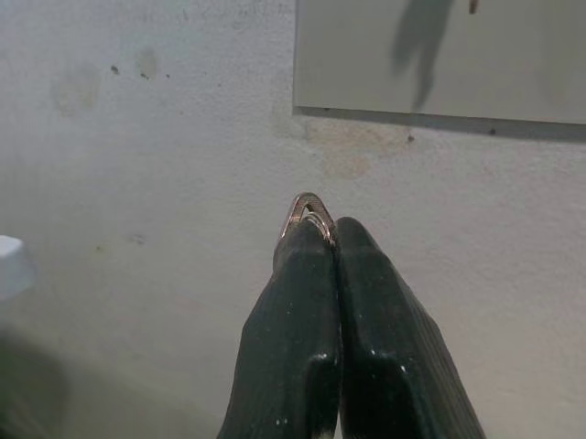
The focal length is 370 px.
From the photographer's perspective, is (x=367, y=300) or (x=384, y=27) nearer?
(x=367, y=300)

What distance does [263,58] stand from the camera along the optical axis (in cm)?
27.9

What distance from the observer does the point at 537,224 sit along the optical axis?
251mm

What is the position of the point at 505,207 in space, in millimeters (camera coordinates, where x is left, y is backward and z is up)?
(-148, -254, 7)

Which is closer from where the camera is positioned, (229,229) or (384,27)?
(384,27)

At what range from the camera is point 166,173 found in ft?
1.188

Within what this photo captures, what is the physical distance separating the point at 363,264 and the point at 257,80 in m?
0.247

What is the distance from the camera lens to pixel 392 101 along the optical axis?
25.3cm

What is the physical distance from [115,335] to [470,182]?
0.487 metres

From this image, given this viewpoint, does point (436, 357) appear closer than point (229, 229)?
Yes

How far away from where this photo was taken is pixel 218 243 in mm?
372

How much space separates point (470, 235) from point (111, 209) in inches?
14.37

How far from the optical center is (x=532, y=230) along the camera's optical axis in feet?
0.833

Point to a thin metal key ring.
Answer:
(308, 206)

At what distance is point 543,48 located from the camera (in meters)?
0.210

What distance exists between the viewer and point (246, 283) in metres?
0.378

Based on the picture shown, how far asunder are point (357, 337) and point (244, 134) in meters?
0.271

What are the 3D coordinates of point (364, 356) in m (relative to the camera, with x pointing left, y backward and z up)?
(-0.012, -0.059, -0.022)
